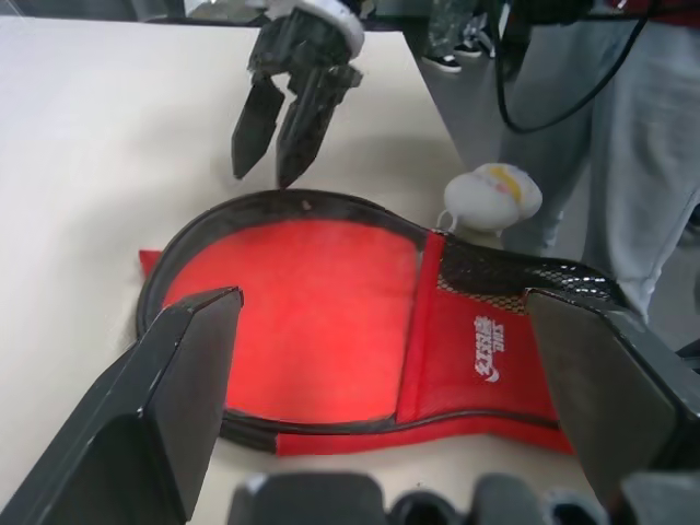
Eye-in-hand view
Planning a pinch grasp on the white plush charm at <487, 199>: how wide is it? Roughly is fine. 6 centimetres
